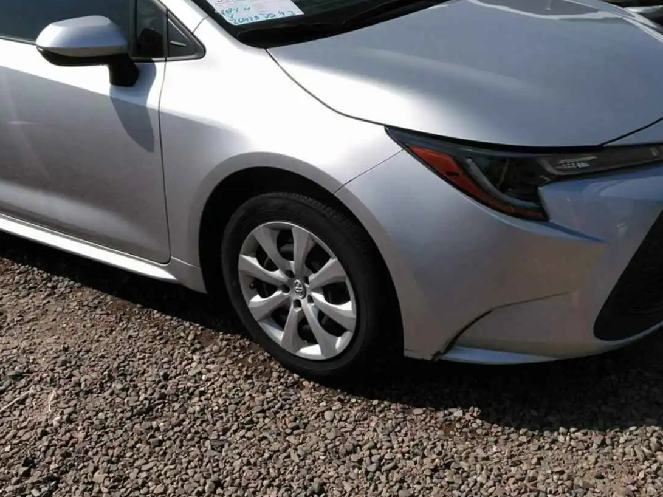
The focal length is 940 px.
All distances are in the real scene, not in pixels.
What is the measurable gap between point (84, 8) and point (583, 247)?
6.74 feet

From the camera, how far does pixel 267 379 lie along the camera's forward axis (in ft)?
10.9

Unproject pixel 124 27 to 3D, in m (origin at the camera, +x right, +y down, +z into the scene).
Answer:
(-0.76, -0.81, 3.39)

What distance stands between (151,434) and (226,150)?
952mm

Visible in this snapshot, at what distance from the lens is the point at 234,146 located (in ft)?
9.93

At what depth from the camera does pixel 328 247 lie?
9.66 feet

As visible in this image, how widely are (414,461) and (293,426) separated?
424 mm

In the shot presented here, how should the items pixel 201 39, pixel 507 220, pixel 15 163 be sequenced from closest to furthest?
1. pixel 507 220
2. pixel 201 39
3. pixel 15 163

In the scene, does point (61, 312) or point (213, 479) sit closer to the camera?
point (213, 479)

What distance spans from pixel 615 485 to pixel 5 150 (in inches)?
103

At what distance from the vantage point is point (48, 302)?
13.1ft

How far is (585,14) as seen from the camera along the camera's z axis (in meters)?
3.61

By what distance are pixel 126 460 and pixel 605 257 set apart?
1.57 m

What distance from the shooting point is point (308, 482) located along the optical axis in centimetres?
281

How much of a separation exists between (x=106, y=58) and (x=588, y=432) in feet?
6.57

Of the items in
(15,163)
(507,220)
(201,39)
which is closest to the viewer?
(507,220)

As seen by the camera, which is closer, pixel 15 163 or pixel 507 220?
pixel 507 220

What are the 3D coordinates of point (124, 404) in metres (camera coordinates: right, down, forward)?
(-0.71, 0.54, 3.24)

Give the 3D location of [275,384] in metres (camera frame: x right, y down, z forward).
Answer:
(-0.20, 0.47, 3.29)

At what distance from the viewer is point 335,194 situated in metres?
2.83

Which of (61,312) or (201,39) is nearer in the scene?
(201,39)

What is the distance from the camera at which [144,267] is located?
3.54 meters

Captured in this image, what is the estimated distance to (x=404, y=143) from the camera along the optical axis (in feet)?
9.02
